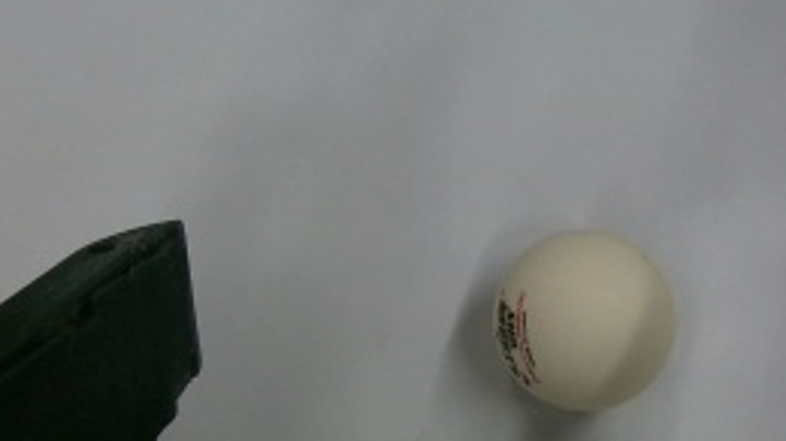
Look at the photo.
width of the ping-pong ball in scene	4cm.
